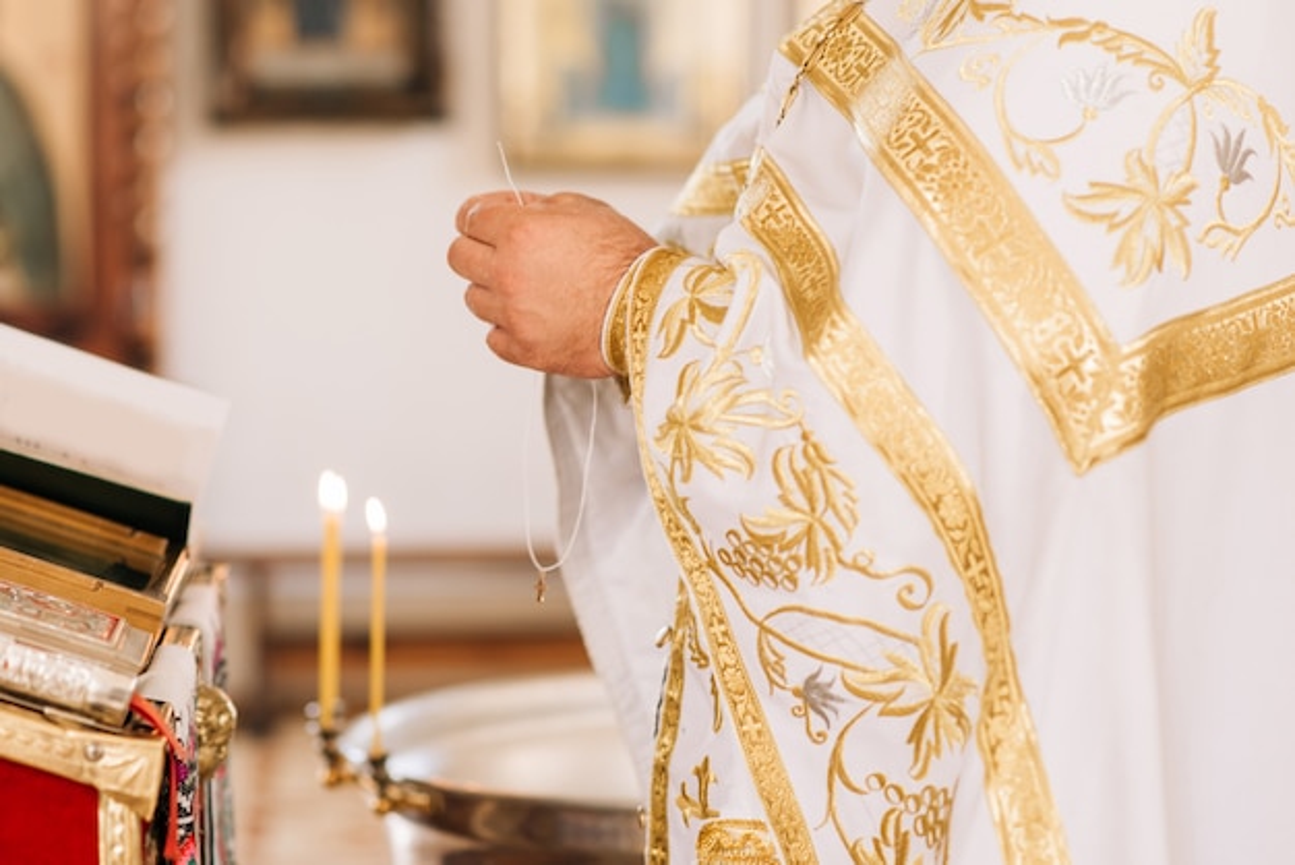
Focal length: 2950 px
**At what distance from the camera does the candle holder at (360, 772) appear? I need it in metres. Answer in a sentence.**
As far as I can tell, the candle holder at (360, 772) is 2.02 m from the camera.

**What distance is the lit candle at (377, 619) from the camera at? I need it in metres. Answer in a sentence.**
The depth of the lit candle at (377, 619) is 1.98 m.

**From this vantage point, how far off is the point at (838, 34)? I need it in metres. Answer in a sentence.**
From where the picture was taken, the point at (838, 34) is about 1.61 m away.

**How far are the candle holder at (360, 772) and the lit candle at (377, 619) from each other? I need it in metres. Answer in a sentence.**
The actual distance between the candle holder at (360, 772) and the lit candle at (377, 619) is close to 0.11 m.

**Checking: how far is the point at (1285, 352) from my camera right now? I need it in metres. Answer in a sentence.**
The z-distance from the camera to the point at (1285, 352) is 1.50 m.

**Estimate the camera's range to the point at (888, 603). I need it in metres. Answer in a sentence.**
Measured from the camera, the point at (888, 603) is 1.50 m away.

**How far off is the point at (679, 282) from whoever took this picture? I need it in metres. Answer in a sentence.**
The distance between the lens and the point at (679, 282) is 1.57 m.

